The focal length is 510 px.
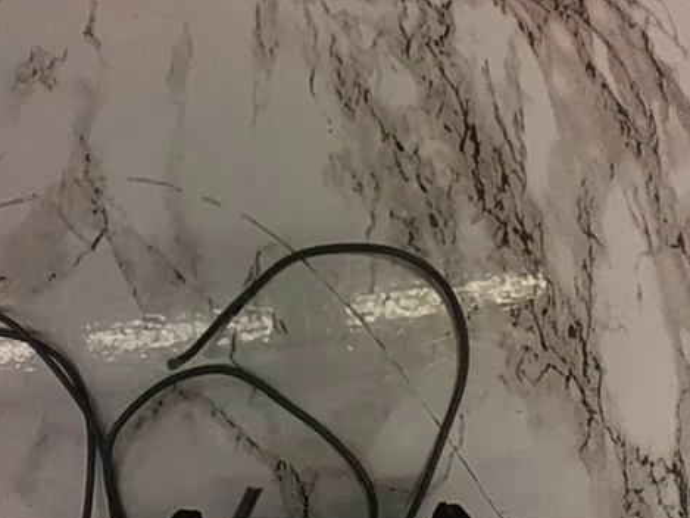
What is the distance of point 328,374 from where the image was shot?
0.366 ft

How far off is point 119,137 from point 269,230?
1.77 inches

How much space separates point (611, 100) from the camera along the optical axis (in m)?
0.12

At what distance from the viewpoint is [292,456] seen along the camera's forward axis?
0.11 metres

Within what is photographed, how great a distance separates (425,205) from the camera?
0.385 ft

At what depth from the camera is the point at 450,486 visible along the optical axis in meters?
0.11

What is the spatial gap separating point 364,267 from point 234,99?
51 mm

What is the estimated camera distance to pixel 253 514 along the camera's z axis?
10.7cm

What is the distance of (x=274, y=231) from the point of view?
114 mm

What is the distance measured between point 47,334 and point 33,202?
0.111 feet

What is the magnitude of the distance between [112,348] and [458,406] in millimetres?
82

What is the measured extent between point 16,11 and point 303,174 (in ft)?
0.34

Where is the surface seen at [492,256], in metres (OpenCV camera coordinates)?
(0.035, -0.001, 0.117)

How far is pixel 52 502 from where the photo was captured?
103 mm

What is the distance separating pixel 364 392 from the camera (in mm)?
112

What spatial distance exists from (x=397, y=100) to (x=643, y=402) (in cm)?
10.2

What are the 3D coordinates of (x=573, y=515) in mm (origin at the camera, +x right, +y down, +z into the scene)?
(61, 66, 112)

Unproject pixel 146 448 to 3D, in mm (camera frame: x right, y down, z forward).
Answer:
(-46, 44, 107)
